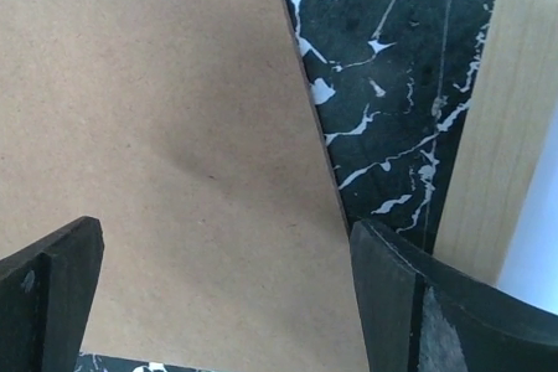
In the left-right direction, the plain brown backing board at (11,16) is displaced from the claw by 7.2 cm left.
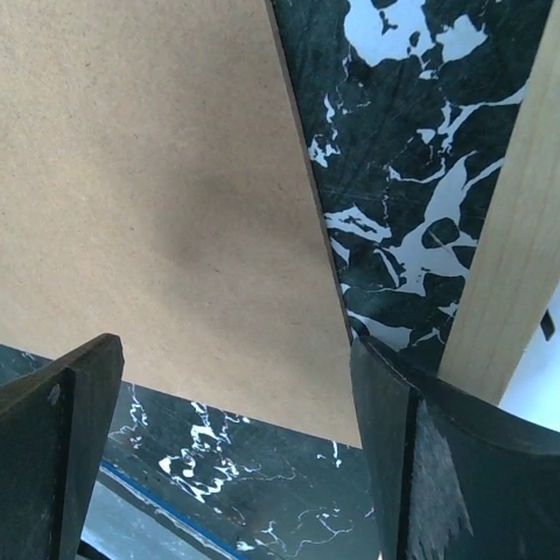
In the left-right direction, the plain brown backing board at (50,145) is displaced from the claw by 5.6 cm left.
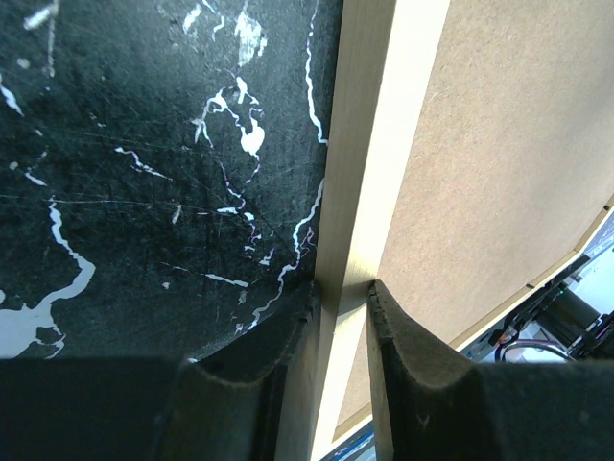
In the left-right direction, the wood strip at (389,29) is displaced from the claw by 1.1 cm right.
